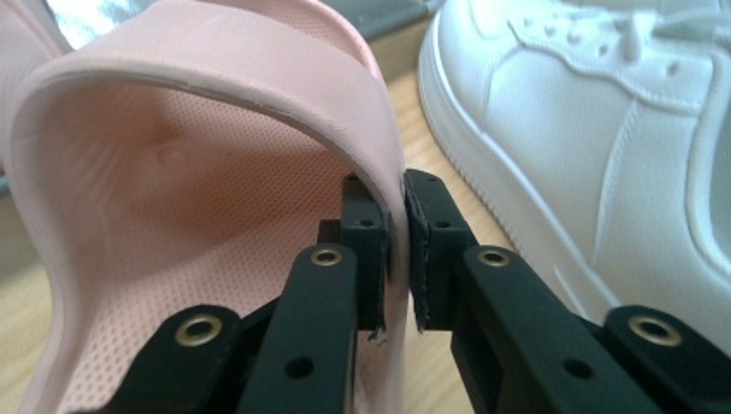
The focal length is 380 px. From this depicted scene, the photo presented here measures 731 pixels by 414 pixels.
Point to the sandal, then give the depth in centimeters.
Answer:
[197, 173], 14.1 centimeters

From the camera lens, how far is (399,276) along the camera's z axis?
0.315 feet

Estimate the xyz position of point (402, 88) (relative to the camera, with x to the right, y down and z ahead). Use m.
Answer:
(0.025, -0.080, 0.252)

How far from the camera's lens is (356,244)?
0.08m

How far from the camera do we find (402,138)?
226 mm

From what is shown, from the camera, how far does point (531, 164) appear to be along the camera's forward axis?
170 mm

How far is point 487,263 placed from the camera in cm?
7.3

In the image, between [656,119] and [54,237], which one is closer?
[54,237]

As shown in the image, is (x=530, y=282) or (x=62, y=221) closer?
(x=530, y=282)

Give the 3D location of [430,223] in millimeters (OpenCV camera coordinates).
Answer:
(14, 4, 84)

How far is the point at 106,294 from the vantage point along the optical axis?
0.372ft

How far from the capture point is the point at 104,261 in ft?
0.38

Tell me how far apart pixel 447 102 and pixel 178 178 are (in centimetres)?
14.7

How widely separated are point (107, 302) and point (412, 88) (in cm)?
21.0

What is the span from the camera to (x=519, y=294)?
0.209ft

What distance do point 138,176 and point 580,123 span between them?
167mm

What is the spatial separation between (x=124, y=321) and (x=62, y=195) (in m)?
0.04

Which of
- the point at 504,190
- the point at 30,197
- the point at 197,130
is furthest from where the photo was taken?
the point at 504,190
